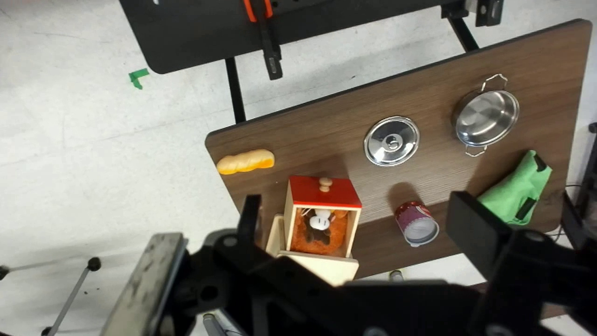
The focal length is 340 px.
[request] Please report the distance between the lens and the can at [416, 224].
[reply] 62 cm
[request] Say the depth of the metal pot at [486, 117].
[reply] 57 cm
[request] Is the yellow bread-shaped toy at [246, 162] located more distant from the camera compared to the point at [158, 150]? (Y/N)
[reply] N
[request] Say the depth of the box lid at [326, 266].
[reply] 61 cm
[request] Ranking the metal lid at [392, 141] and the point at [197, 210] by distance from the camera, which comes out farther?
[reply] The point at [197, 210]
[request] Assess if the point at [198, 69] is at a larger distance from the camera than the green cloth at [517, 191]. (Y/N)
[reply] Y
